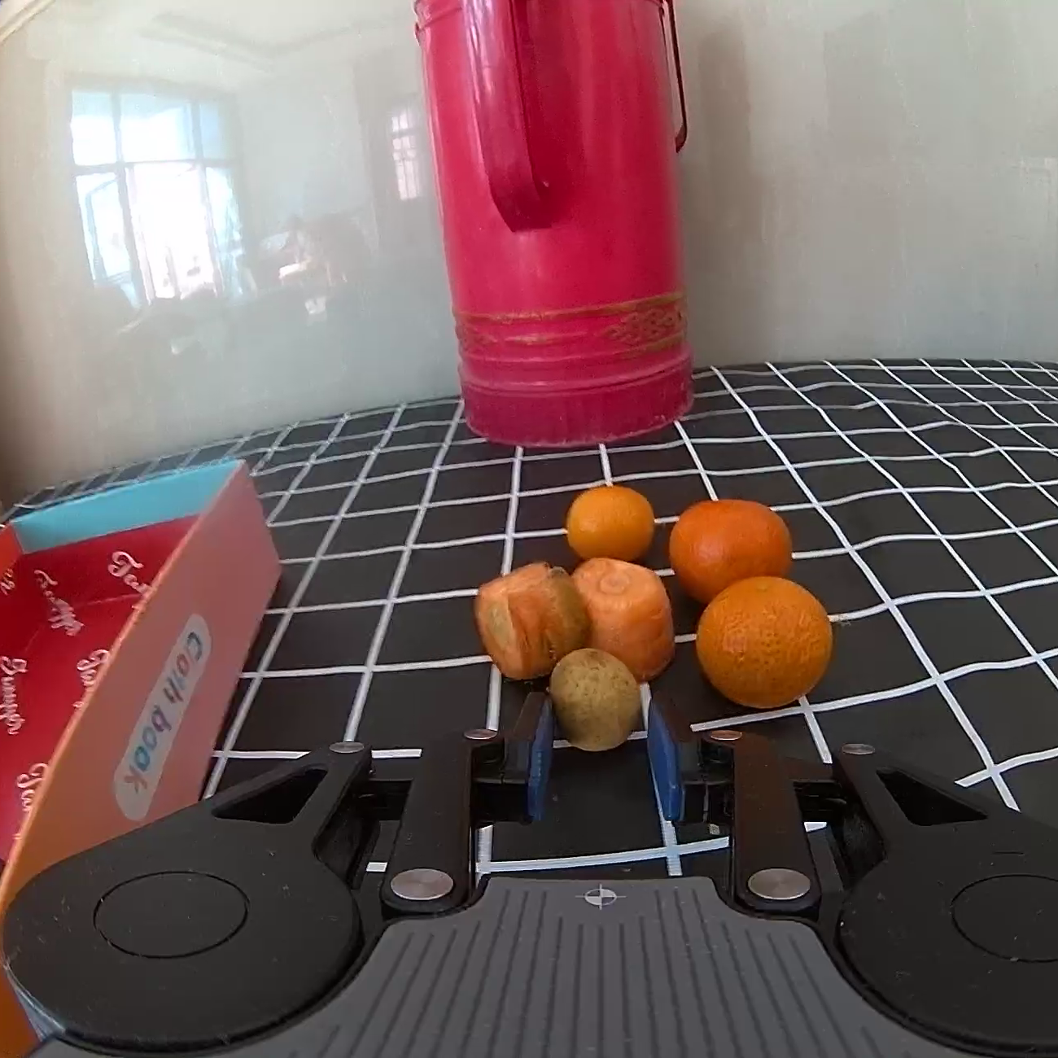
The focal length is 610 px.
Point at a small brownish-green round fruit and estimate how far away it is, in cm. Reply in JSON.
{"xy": [593, 697], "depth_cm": 14.2}
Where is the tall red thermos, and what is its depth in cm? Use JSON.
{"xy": [558, 218], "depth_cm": 26.4}
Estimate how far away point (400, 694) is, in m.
0.183
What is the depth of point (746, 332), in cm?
43.8
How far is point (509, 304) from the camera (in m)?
0.296
